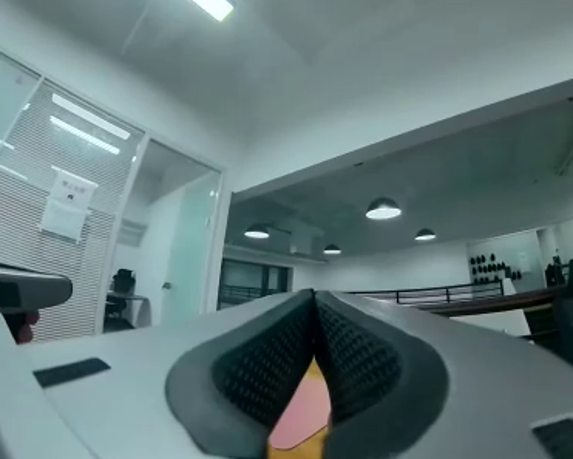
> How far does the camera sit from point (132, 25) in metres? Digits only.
1.85
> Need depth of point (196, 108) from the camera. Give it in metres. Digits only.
2.55
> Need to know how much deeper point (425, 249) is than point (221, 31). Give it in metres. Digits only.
4.81
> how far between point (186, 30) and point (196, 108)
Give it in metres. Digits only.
1.00
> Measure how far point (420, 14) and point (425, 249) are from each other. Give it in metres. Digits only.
6.93
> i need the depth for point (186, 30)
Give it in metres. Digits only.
2.08
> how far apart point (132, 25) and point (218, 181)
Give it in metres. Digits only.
2.20
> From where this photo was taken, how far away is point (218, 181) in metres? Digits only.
2.71
